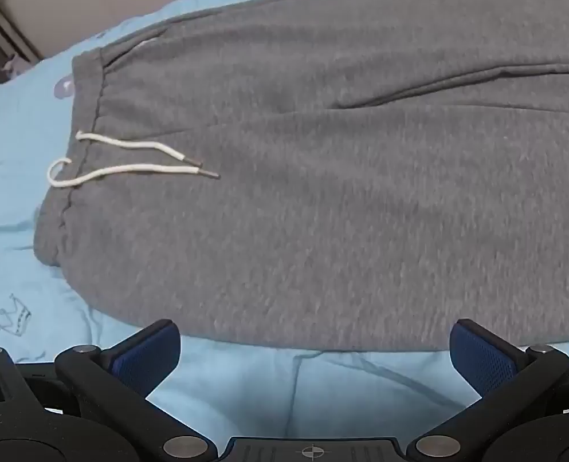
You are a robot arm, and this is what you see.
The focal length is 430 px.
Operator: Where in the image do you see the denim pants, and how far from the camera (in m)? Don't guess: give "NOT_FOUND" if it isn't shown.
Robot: NOT_FOUND
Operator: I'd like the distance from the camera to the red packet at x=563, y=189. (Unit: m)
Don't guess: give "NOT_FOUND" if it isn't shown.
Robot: NOT_FOUND
